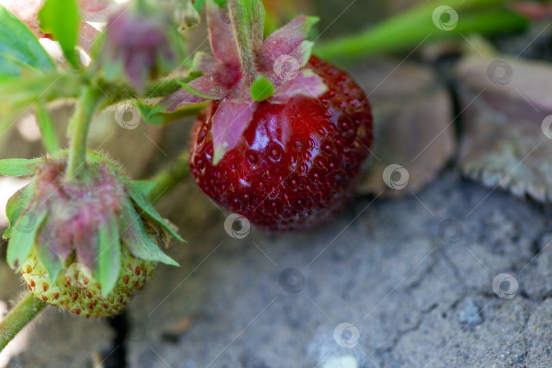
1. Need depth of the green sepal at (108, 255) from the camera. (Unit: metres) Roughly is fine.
Approx. 0.10 metres.
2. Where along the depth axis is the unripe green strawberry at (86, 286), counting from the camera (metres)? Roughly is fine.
Approx. 0.11 metres.
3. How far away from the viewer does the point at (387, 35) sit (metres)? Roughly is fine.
Approx. 0.16 metres.
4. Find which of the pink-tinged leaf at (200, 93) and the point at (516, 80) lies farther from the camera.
The point at (516, 80).
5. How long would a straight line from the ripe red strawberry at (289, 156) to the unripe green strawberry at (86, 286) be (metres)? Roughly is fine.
Approx. 0.03 metres.
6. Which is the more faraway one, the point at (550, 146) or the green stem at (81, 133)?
The point at (550, 146).
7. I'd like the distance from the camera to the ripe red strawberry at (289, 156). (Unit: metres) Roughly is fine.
Approx. 0.12 metres.
